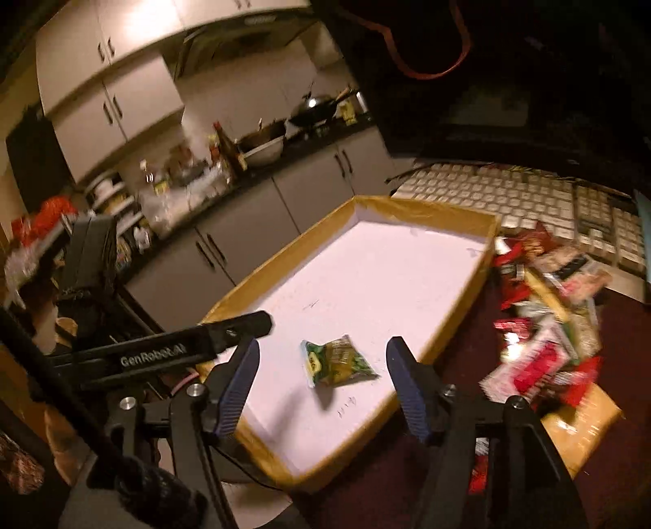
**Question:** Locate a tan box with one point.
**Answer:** <386, 291>

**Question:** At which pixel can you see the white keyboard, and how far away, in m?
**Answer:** <509, 195>, 0.25 m

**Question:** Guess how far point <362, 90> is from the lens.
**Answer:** 0.36 m

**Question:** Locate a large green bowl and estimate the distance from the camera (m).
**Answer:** not in frame

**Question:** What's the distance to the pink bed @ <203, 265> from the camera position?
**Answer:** pink bed not visible

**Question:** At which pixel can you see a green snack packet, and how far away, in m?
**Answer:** <338, 360>, 0.19 m

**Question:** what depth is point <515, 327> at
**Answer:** 0.15 m

